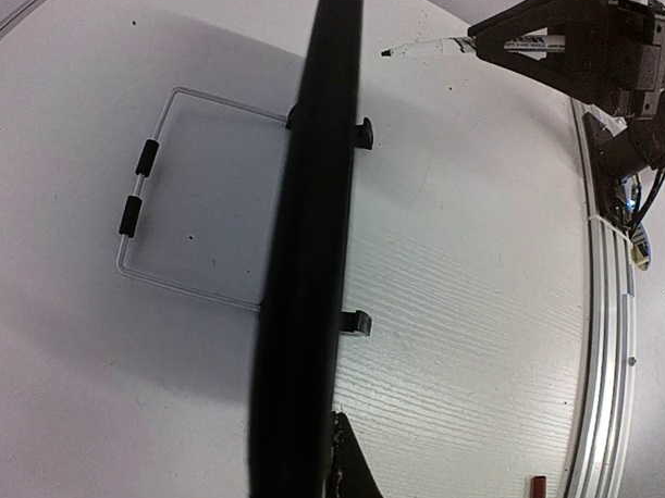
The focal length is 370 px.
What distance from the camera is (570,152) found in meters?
0.434

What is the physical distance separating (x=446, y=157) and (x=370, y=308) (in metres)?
0.174

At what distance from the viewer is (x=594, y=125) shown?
462 mm

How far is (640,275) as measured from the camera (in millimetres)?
385

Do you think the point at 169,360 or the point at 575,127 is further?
the point at 575,127

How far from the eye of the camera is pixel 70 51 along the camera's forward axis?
0.255m

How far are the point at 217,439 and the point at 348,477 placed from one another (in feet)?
0.548

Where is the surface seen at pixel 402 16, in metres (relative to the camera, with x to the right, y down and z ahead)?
(0.094, -0.303, 0.414)

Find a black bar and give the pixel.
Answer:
[308, 256]

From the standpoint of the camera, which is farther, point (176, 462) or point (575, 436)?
point (575, 436)

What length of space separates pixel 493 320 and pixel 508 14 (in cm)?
23.6

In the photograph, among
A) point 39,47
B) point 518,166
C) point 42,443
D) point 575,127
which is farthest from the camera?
point 575,127

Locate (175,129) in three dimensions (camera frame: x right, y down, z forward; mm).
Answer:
(-123, -93, 263)

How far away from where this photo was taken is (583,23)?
14.4cm

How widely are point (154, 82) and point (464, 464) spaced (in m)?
0.405

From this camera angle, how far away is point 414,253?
0.291 metres

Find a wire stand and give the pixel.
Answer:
[130,216]

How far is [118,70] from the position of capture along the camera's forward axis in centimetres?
26.4

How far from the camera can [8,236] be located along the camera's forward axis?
19.5cm
